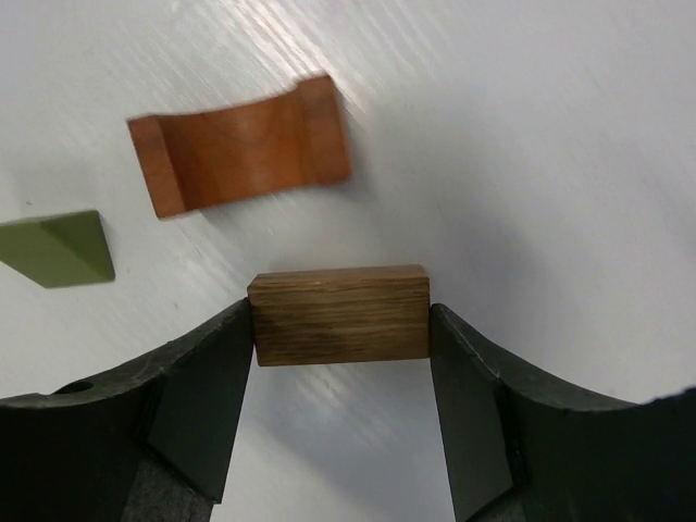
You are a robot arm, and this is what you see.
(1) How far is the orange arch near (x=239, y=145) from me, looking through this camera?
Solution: Looks like 13 centimeters.
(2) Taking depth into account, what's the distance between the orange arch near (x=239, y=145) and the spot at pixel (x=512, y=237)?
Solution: Straight line: 10 centimeters.
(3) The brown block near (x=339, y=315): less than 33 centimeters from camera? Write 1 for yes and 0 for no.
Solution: 1
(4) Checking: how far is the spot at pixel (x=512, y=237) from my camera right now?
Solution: Its depth is about 15 centimeters.
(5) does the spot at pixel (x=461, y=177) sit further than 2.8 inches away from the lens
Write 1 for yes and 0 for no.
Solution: 1
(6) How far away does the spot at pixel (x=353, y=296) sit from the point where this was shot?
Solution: I'd estimate 14 centimeters.
